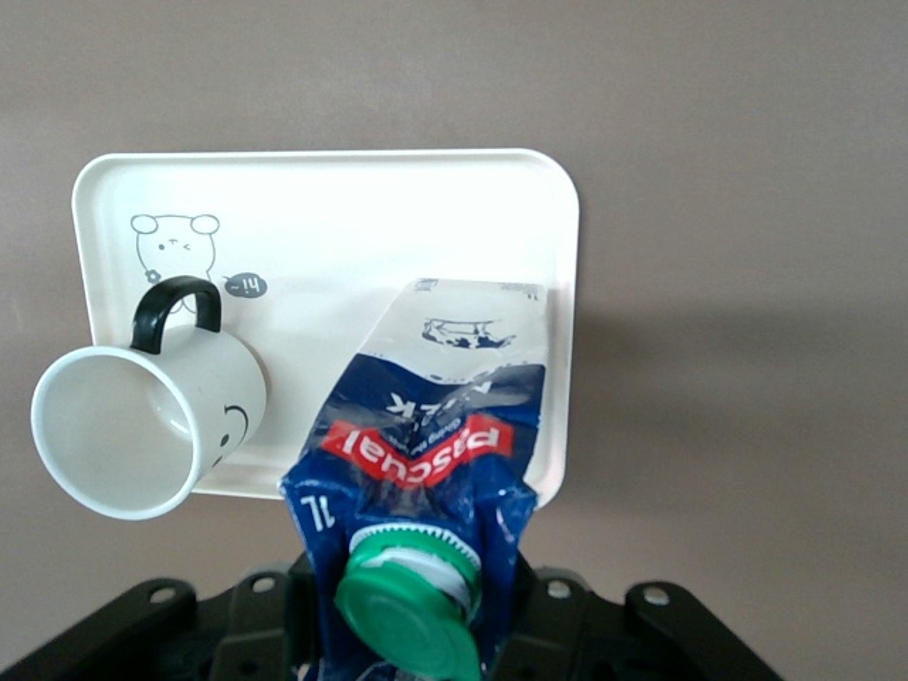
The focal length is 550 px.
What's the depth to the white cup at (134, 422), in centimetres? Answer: Approximately 34.2 centimetres
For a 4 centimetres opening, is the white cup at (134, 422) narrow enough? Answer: No
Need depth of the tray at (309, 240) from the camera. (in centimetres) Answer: Approximately 33.3 centimetres
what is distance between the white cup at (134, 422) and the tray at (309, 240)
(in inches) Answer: Approximately 6.3 inches
